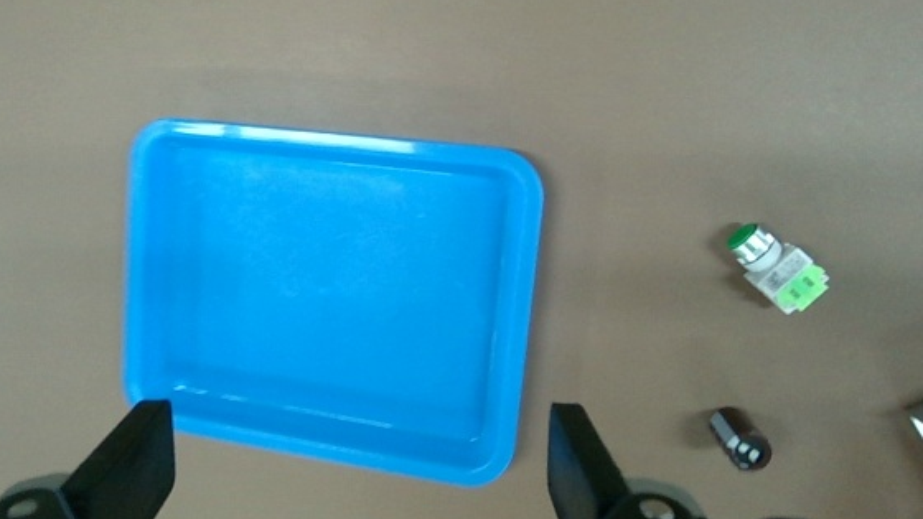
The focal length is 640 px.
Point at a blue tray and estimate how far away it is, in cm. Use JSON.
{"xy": [332, 285], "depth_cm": 52.9}
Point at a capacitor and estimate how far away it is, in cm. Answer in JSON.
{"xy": [745, 445], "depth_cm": 43.9}
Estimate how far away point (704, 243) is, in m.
0.471
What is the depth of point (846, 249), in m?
0.454
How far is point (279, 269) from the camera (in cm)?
53.6
